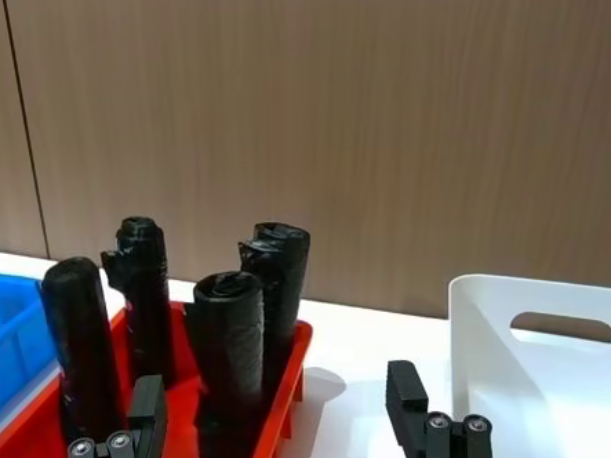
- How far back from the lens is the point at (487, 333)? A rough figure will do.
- 48 centimeters
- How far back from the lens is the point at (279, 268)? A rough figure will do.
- 42 centimeters
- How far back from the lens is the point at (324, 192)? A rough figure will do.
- 60 centimeters
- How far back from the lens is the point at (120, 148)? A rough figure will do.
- 64 centimeters
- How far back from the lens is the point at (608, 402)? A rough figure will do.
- 48 centimeters
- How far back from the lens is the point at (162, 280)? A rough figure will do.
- 46 centimeters
